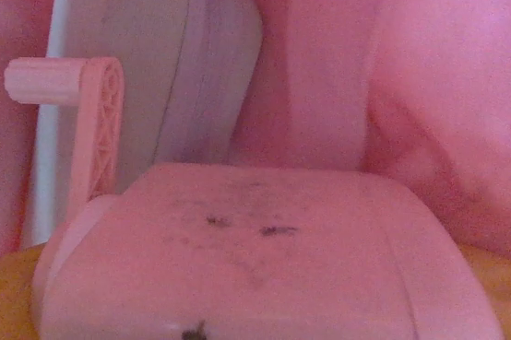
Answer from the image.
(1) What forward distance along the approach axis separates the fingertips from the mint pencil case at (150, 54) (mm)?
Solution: about 34 mm
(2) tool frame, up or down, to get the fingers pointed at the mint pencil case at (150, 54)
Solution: up
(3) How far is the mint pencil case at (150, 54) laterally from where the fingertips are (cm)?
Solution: left: 2.6 cm
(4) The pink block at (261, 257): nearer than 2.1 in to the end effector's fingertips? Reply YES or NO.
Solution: YES
